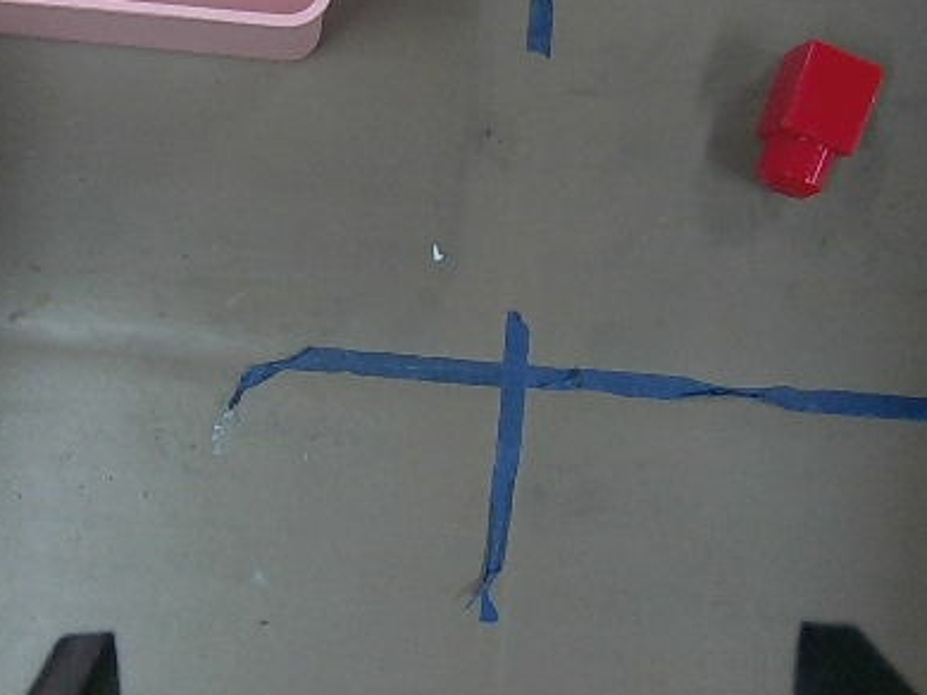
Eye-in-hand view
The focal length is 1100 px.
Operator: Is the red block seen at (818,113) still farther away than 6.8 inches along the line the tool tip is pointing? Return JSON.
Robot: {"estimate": true}
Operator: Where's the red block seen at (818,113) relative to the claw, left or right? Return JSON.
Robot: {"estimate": "right"}
